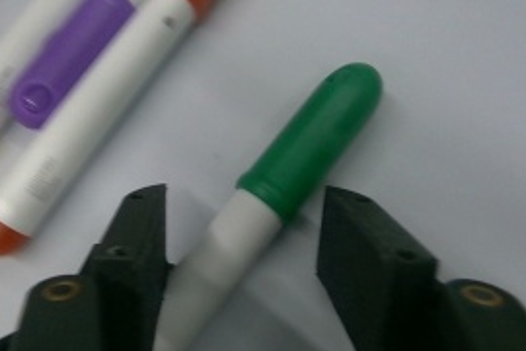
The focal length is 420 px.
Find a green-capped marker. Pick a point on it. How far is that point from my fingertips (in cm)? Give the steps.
Where the fingertips would meet: at (236, 212), depth ≈ 11.2 cm
Green-capped marker: at (277, 188), depth ≈ 10.6 cm
Forward = object depth - fingertip depth = 10.6 - 11.2 = -0.6 cm
Right of the fingertips ≈ 1.0 cm
Down from the fingertips ≈ -0.6 cm
Total distance = √(forward² + right² + down²) = √((-0.6)² + 1.0² + (-0.6)²) = 1.3 cm
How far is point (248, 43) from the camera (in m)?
0.131
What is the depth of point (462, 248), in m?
0.107
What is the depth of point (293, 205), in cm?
10.8
